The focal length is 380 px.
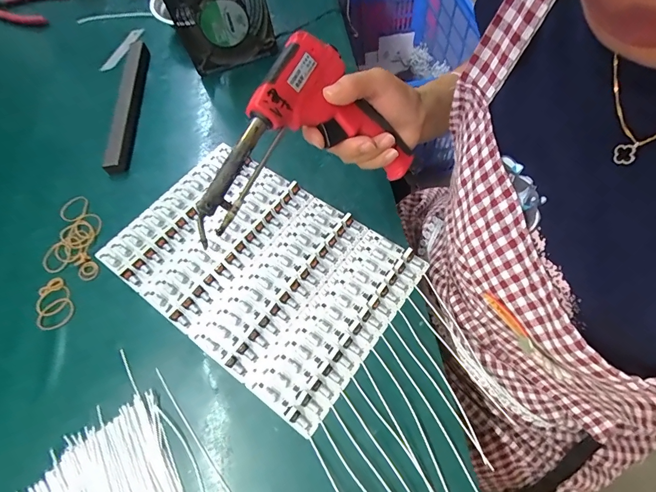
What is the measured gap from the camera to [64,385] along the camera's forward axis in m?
0.367

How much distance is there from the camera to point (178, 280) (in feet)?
1.308

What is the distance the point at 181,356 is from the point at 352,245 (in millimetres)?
195

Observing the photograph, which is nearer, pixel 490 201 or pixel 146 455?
pixel 490 201

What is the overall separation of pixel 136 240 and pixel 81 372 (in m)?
0.138

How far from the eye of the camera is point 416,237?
1.588ft

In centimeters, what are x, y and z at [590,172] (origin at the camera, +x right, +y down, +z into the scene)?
(14.0, -3.9, 19.3)

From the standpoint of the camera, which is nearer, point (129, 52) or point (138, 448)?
point (138, 448)

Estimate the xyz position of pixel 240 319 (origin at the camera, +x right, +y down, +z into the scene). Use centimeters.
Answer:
(-8.3, 7.1, 37.3)

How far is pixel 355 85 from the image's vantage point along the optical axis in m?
0.311

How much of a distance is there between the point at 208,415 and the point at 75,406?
0.404ft

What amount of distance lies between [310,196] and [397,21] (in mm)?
1288

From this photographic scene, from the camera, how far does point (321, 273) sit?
0.385 m

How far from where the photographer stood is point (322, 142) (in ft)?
1.083

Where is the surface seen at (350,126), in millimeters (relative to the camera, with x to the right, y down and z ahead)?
(20, -104, 330)

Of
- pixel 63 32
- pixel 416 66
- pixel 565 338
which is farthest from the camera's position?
pixel 416 66

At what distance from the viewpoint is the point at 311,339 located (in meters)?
0.356

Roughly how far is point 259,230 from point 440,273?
0.664ft

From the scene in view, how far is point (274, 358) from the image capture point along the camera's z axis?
35.3 cm

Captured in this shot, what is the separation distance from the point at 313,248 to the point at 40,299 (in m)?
0.282

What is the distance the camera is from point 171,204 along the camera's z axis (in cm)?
44.8

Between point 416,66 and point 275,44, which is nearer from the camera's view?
point 275,44

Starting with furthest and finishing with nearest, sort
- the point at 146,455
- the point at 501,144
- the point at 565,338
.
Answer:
the point at 146,455
the point at 501,144
the point at 565,338
